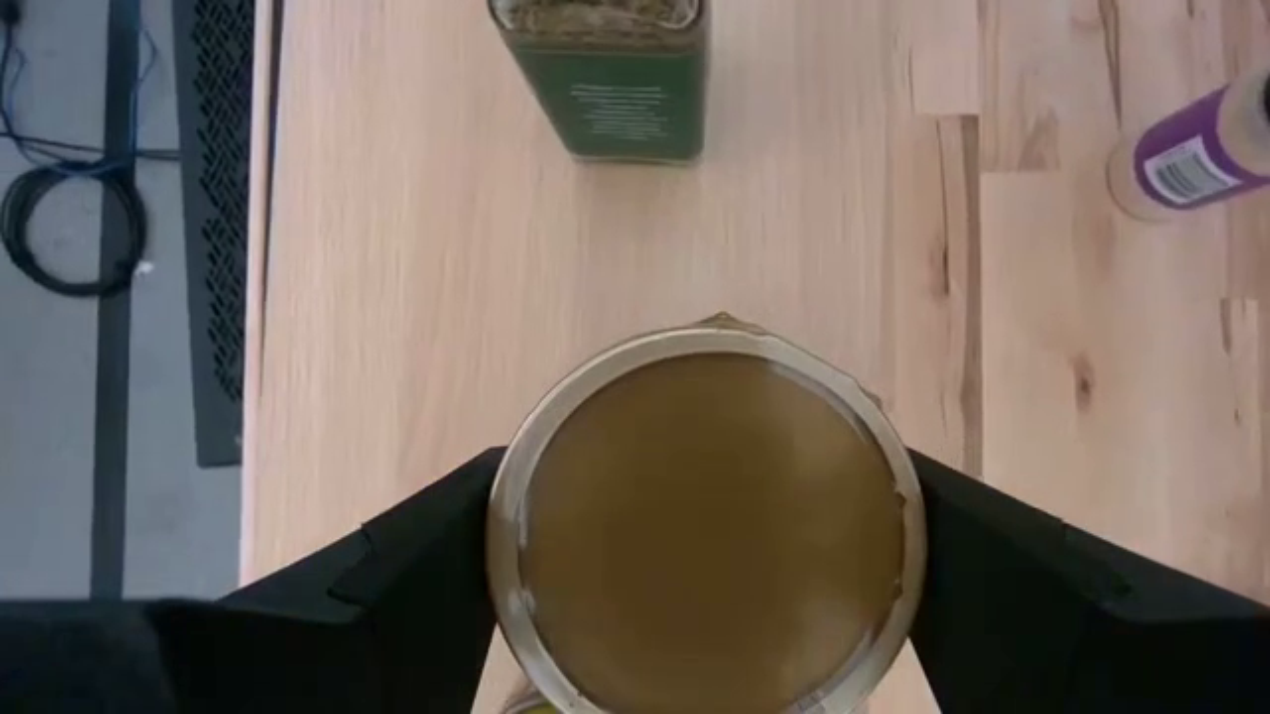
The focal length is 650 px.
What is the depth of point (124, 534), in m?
1.27
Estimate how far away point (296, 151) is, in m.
0.21
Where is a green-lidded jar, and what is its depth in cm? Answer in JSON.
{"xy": [610, 52], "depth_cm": 12.9}
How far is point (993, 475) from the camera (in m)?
0.33
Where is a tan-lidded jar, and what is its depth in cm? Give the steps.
Pixel: (707, 534)
Endpoints: (489, 514), (923, 514)
Size in the image = 923 − 489 = 434 px
Real size ≈ 5.7 cm
Depth = focal length × real size ÷ size in the image = 650 × 5.7 ÷ 434 = 8.5 cm
